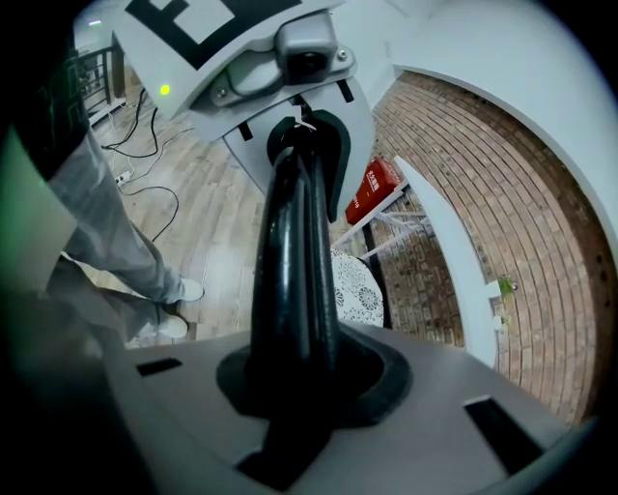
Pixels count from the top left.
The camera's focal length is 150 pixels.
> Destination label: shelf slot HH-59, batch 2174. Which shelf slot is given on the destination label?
The shelf slot on the label is HH-59.
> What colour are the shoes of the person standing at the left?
The shoes are white.
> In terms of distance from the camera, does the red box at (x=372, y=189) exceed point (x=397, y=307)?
yes
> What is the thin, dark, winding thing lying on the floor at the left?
It is a black cable.
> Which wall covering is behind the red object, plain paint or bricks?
Bricks.
